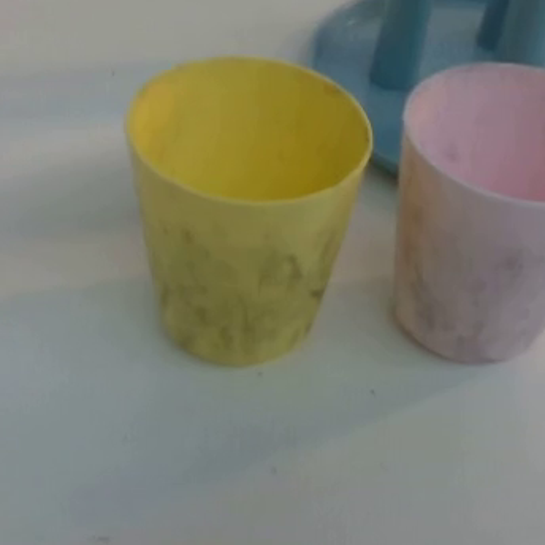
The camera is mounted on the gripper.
If a scanner swept across the photo starting from its left edge, which would it reach first, the yellow cup at (251, 149) or the pale pink cup at (522, 162)?
[A] the yellow cup [B] the pale pink cup
[A]
Where would you grab the pale pink cup at (522, 162), its left or right side, to pull it out toward the nearest side edge of the image?
[A] left [B] right
[B]
